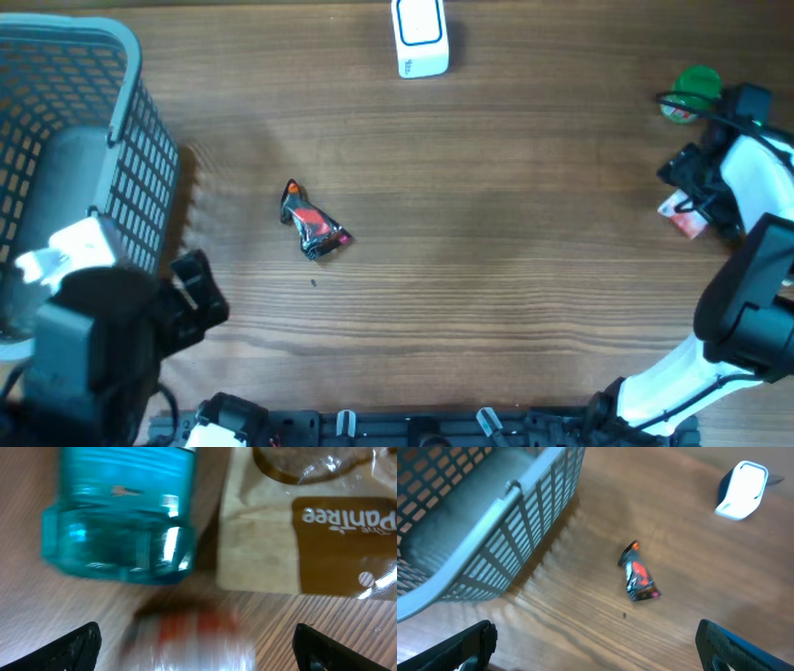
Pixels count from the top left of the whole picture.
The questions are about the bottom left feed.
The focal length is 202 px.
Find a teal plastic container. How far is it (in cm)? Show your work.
Location: (118, 515)
Edges: (42, 513), (189, 516)
Size in pixels = sqrt((189 - 42)^2 + (516 - 513)^2) = 147 px
True size ≈ 7.2 cm
Distance = focal length * true size / size in pixels = 202 * 7.2 / 147 = 9.9 cm
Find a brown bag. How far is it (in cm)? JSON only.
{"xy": [310, 540], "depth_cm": 11.7}
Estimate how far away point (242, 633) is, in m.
0.155
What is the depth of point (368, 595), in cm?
10.8
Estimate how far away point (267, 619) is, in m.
0.157
